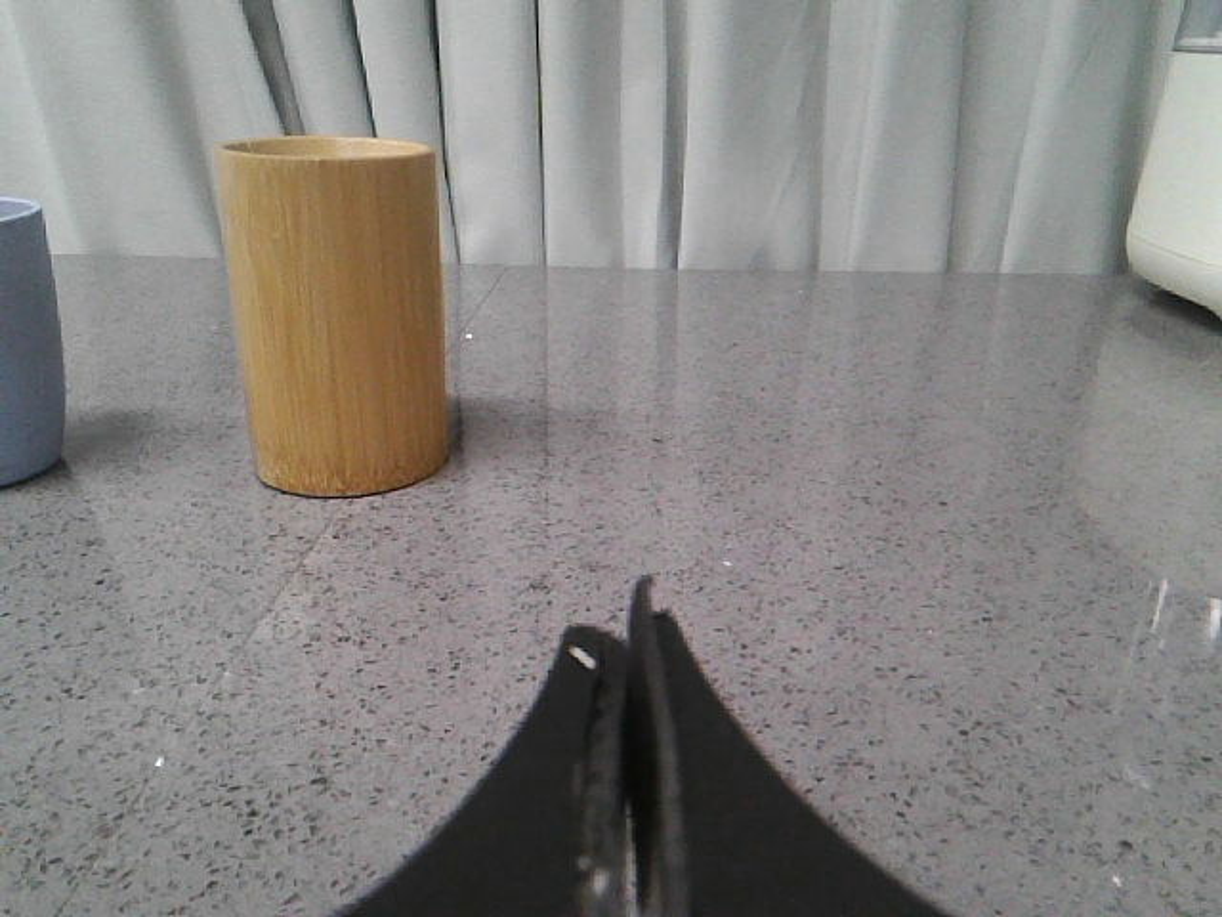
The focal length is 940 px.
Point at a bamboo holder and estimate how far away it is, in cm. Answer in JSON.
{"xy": [333, 247], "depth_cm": 33.5}
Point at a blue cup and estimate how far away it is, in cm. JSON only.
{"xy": [31, 348], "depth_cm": 36.9}
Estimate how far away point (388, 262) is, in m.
0.347
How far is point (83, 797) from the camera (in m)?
0.226
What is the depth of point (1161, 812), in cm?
22.4
